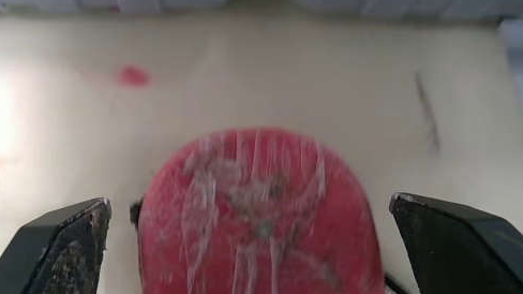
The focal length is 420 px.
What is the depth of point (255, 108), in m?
0.123
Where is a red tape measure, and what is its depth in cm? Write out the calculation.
Pixel: (259, 253)
Endpoints: (140, 273), (374, 226)
Size in the image = √((374 - 140)² + (273 - 226)²) = 239 px
True size ≈ 5.2 cm
Depth = focal length · true size / size in the image = 420 · 5.2 / 239 = 9.1 cm
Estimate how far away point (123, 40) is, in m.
0.130
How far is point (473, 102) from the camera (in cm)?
12.6
